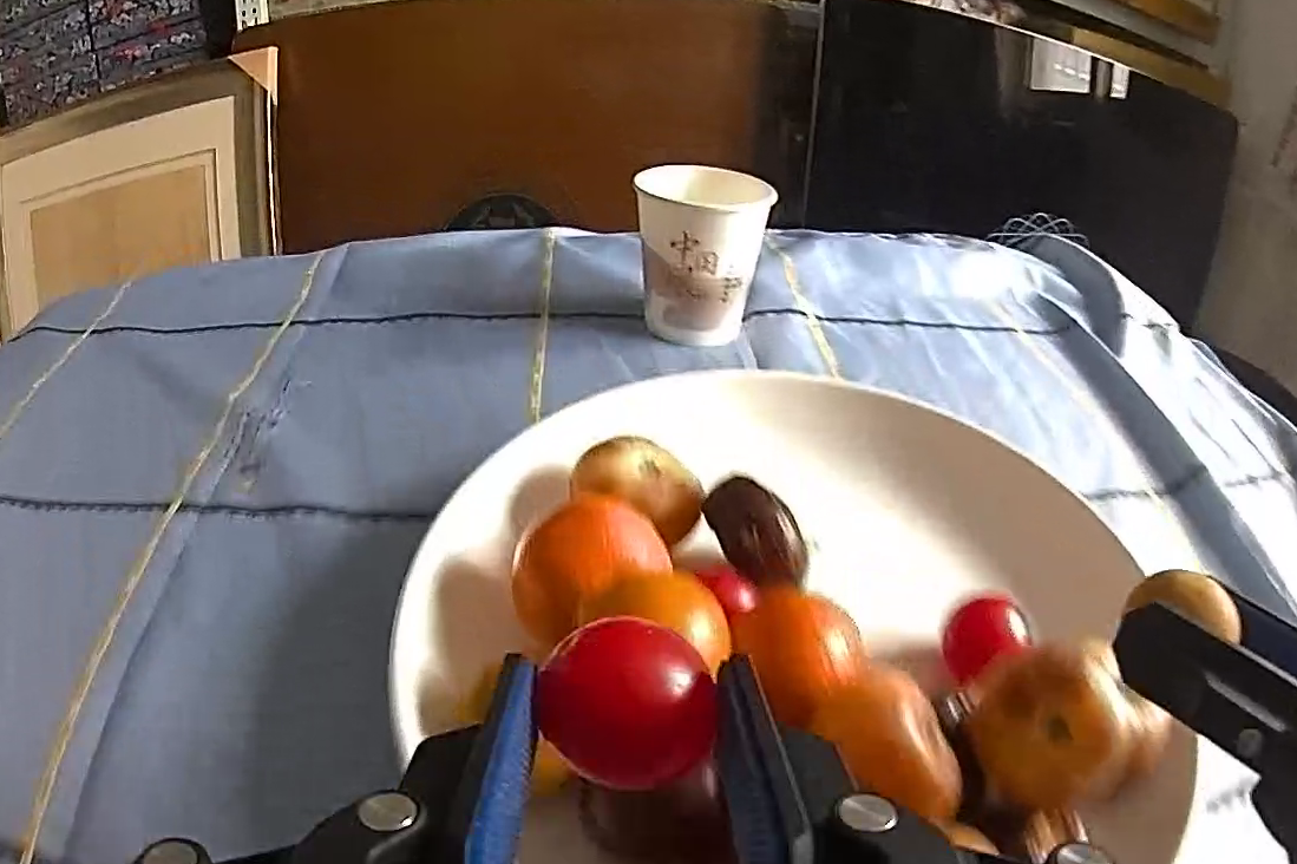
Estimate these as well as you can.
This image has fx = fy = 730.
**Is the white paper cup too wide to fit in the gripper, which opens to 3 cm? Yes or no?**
Yes

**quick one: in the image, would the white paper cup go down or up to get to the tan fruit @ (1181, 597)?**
Down

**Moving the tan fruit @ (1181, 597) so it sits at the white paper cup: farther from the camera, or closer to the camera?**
Farther

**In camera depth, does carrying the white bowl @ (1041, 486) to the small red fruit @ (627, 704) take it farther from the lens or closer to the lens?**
Closer

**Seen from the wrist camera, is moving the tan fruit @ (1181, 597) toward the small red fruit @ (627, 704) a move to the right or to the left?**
Left

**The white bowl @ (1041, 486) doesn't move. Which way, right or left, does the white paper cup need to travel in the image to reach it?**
Right

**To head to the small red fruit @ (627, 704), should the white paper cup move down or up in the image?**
Down

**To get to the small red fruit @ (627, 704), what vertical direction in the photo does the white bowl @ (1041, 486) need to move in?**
Down

